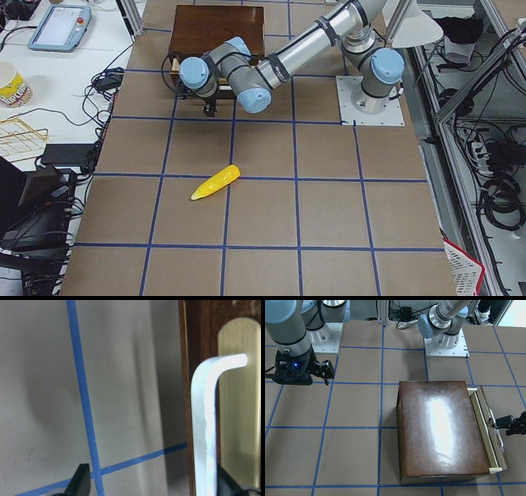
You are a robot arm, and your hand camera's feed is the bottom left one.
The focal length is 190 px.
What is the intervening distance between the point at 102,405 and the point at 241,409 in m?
0.159

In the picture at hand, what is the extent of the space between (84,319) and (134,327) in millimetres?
63

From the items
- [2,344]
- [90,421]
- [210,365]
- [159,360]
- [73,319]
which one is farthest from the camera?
[159,360]

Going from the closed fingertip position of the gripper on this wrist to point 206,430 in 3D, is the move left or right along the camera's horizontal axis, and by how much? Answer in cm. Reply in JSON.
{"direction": "right", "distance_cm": 3.5}

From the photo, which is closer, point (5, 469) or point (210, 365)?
point (210, 365)

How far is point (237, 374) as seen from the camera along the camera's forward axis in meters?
0.127

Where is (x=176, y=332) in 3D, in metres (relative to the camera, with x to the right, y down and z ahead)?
(0.064, -0.094, 0.269)

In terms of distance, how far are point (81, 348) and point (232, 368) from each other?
0.163 meters

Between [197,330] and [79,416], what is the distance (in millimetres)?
160

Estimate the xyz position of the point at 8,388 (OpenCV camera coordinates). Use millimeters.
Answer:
(-130, -11, 198)

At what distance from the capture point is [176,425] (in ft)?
0.961

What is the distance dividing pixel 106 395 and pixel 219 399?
0.139 meters

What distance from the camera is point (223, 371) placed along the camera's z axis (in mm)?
119

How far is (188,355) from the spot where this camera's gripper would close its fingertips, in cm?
10.3

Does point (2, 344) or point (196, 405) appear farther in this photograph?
point (2, 344)

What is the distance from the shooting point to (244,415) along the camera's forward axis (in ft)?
0.413

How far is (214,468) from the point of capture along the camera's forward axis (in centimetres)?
12.4

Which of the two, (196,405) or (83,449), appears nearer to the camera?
(196,405)

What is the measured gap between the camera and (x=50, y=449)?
22.3 centimetres

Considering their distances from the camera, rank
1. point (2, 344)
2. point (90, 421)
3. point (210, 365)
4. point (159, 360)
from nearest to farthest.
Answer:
point (210, 365), point (2, 344), point (90, 421), point (159, 360)

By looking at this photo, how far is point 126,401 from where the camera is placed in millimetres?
253

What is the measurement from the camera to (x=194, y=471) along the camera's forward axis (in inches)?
6.56

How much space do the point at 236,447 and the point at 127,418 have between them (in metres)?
0.146

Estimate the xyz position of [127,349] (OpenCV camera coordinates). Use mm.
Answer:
(-5, -63, 243)

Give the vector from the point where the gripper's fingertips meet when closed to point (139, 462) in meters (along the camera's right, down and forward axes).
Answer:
(-0.001, 0.034, 0.115)

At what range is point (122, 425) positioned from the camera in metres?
0.256

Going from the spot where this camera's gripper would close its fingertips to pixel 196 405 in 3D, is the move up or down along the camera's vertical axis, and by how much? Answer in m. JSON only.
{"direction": "up", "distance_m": 0.053}
